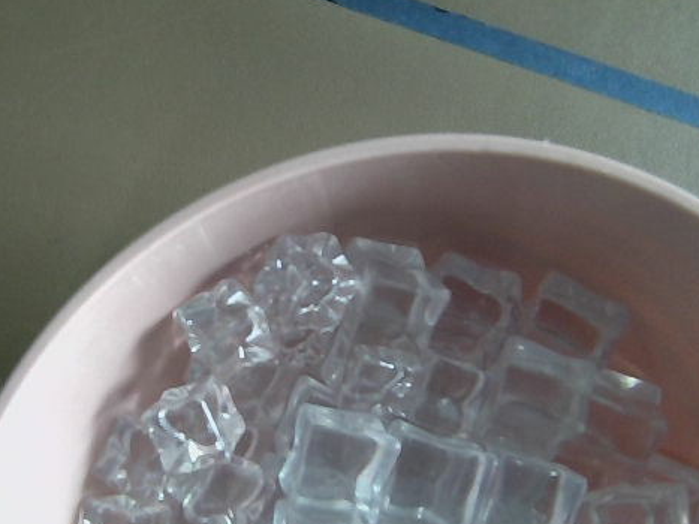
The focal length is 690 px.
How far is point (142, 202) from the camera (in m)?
0.230
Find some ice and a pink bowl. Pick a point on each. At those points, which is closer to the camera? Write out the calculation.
Ice: pixel (571, 319), depth ≈ 18.4 cm
Pink bowl: pixel (524, 205), depth ≈ 15.4 cm
Comparison: 15.4 < 18.4
Closer: pink bowl
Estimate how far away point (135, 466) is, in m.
0.183
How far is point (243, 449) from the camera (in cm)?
18.1
